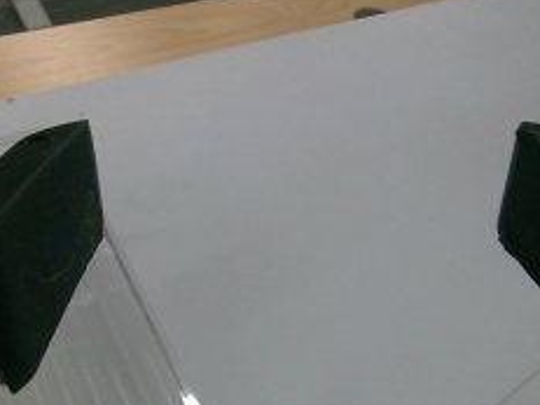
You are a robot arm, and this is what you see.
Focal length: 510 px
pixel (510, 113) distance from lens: 40.6 centimeters
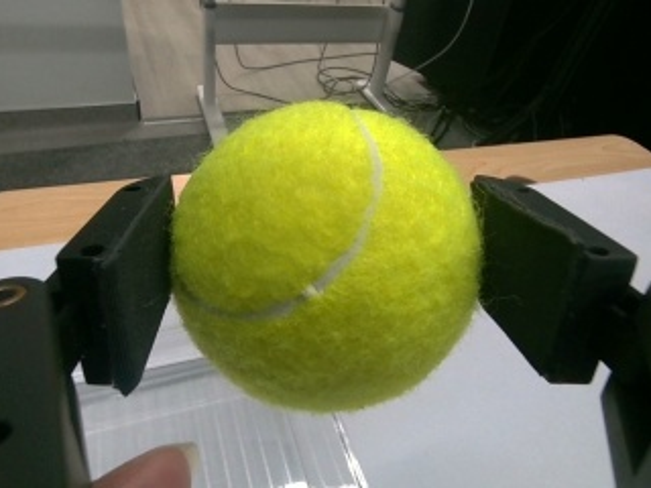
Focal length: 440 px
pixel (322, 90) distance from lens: 214.6 centimeters
